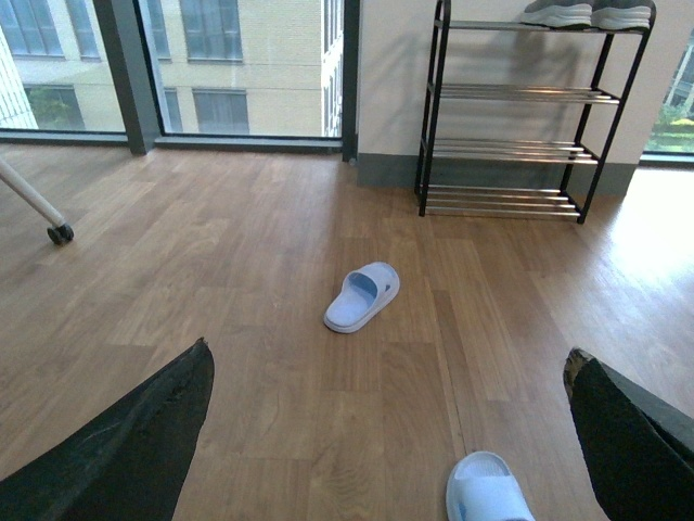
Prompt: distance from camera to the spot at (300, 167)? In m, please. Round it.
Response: 1.7 m

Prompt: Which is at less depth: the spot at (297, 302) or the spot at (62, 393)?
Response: The spot at (62, 393)

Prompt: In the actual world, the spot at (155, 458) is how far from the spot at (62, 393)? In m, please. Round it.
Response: 0.8 m

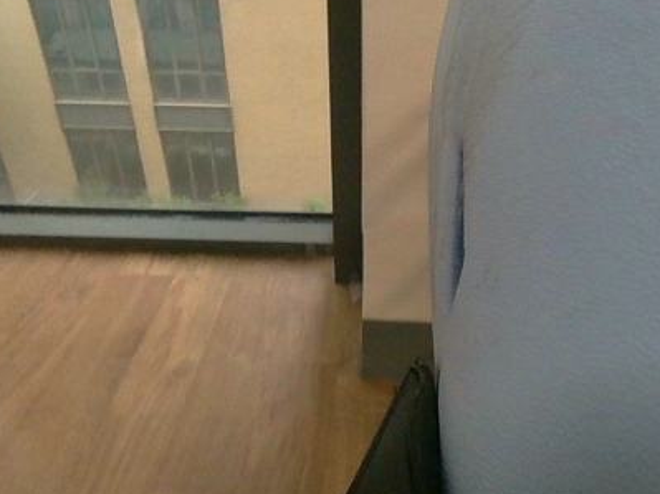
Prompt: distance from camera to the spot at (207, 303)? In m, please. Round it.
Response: 1.0 m

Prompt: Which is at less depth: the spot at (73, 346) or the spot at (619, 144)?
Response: The spot at (619, 144)

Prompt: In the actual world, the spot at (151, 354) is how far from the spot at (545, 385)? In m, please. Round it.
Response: 0.9 m

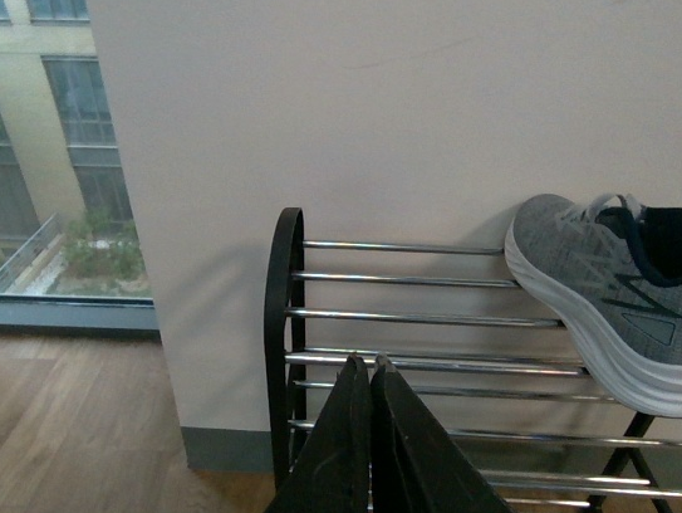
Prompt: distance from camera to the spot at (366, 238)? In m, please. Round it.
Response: 0.6 m

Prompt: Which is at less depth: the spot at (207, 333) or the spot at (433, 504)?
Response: The spot at (433, 504)

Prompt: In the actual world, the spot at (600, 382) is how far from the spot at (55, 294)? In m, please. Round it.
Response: 1.3 m

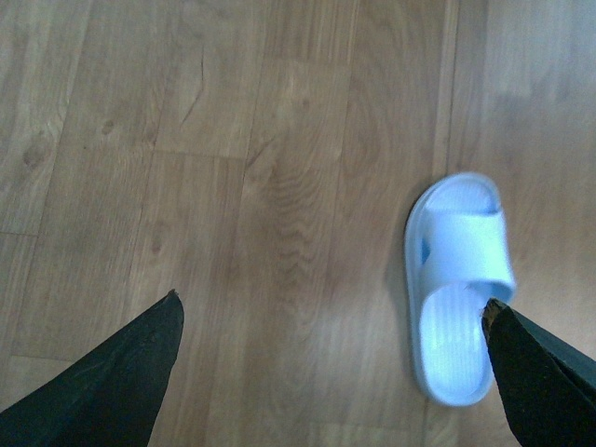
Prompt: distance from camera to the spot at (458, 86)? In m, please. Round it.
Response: 0.4 m

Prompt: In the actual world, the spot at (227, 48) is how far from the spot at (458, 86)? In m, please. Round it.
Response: 0.3 m

